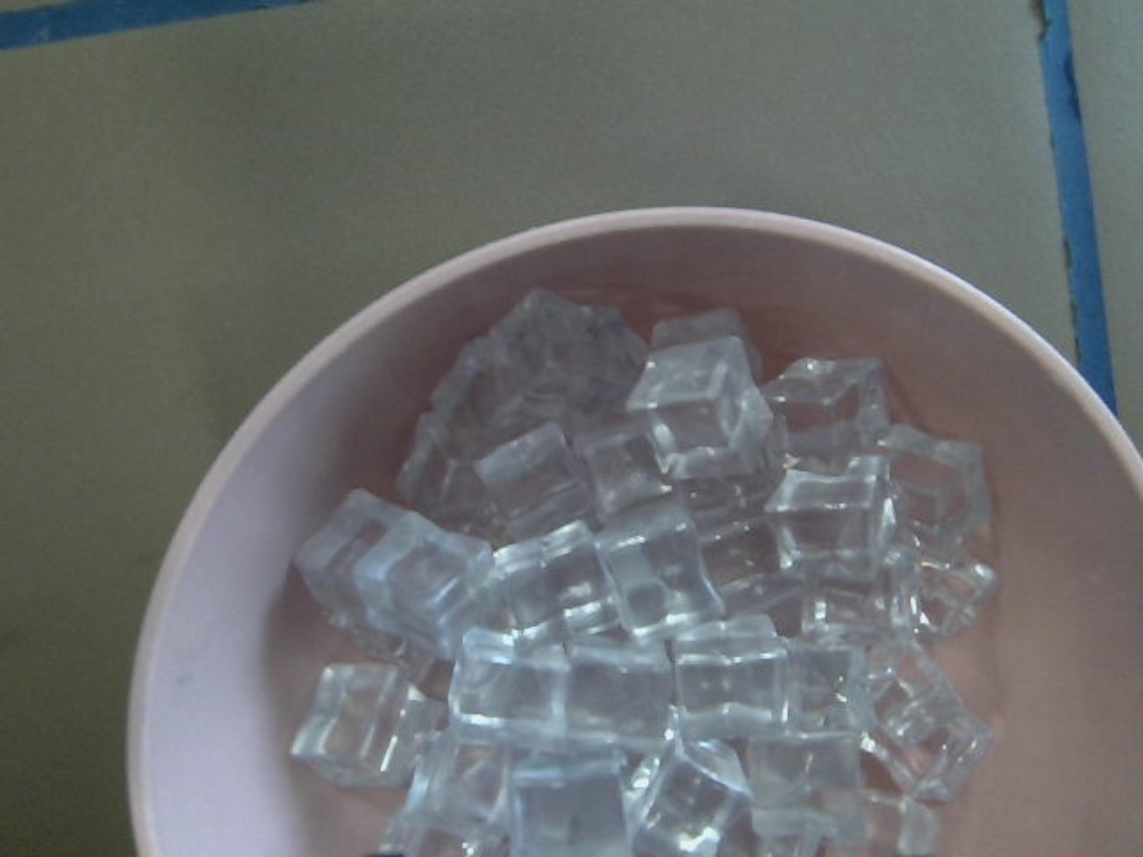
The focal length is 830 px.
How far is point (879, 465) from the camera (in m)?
0.19
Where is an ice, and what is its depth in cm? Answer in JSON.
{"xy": [367, 727], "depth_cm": 20.0}
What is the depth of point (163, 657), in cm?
14.8
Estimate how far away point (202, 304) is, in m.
0.24
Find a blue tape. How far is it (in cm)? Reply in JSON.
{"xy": [1074, 179], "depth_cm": 24.4}
